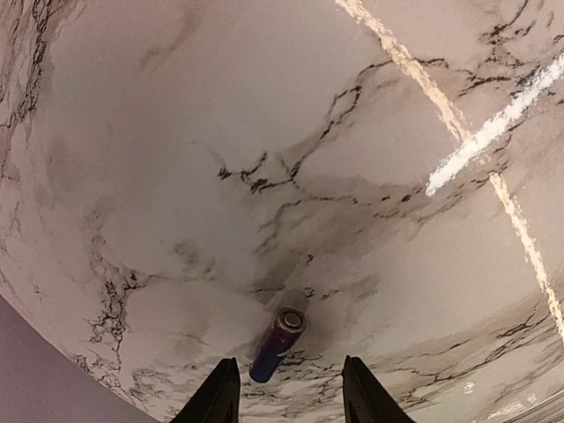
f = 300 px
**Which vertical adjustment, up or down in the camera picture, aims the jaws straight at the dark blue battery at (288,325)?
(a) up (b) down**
(a)

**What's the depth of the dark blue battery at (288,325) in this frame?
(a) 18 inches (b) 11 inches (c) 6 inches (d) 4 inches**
(d)

